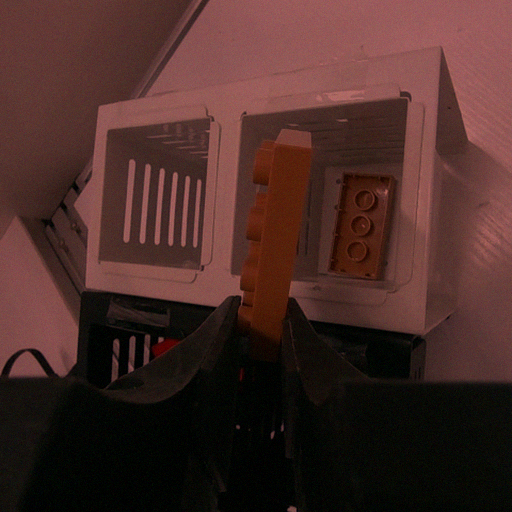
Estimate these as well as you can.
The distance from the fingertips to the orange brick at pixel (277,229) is 4.9 cm.
